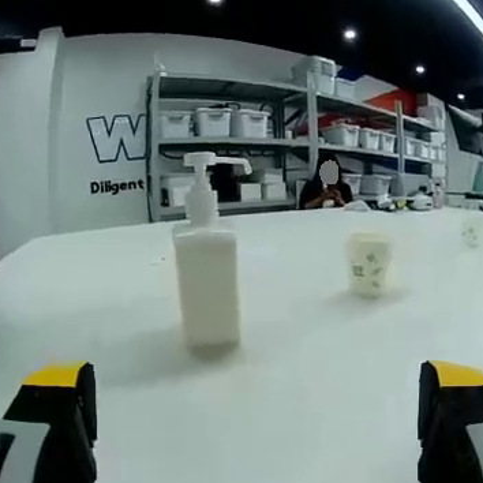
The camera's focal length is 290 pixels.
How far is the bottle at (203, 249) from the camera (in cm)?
26.1
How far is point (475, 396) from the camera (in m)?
0.069
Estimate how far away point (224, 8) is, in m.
2.458
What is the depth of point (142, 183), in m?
2.857
